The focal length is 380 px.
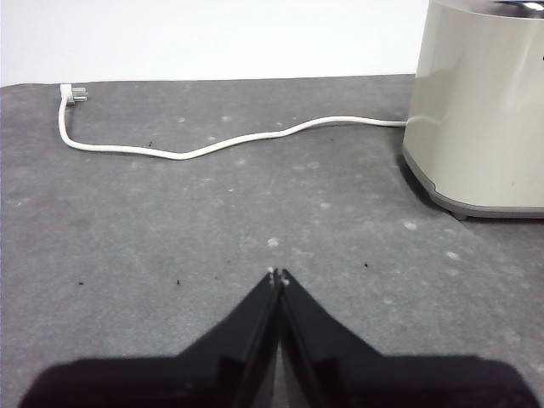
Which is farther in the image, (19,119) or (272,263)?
(19,119)

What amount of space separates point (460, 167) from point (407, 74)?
19.06 inches

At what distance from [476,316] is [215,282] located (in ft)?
0.61

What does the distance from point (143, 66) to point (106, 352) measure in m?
0.60

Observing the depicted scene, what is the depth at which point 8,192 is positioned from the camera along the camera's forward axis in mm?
402

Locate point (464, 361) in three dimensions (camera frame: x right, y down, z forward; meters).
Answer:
(0.027, 0.023, 0.056)

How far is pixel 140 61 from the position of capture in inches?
27.92

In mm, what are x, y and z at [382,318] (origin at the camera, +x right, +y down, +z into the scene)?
(71, 78, 264)

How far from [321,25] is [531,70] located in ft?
1.67

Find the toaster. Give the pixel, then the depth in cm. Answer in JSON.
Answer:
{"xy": [480, 110], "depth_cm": 29.5}

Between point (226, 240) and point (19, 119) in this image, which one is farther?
point (19, 119)

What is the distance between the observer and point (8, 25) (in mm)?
650

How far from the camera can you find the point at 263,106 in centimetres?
61.0

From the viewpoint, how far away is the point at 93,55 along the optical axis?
695mm

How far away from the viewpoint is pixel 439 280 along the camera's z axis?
0.29m

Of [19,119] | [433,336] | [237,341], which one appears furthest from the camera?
[19,119]

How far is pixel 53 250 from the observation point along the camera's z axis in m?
0.33

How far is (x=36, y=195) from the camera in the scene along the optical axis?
397 mm
